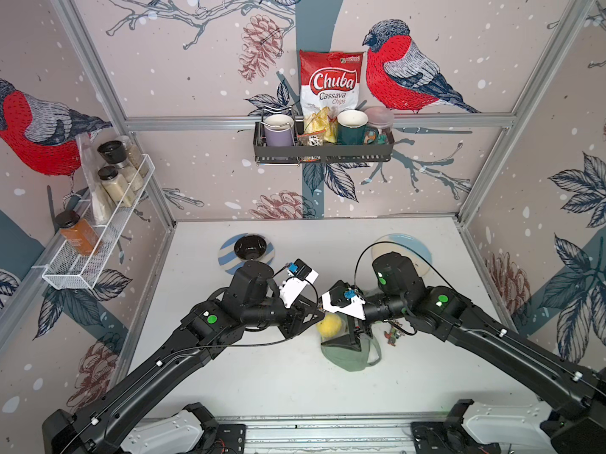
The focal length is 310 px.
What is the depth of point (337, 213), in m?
1.269
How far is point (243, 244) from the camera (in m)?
1.074
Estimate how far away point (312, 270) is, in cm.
60.8
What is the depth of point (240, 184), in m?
1.153
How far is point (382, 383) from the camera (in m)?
0.837
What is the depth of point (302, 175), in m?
1.152
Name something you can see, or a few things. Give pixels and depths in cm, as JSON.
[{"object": "black bowl", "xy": [246, 244], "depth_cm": 107.6}]
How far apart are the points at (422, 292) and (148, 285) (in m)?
0.941
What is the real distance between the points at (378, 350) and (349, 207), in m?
0.595
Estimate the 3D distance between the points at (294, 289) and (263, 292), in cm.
7.8
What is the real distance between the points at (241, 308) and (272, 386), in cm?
41.7
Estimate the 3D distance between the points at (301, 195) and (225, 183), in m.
0.293
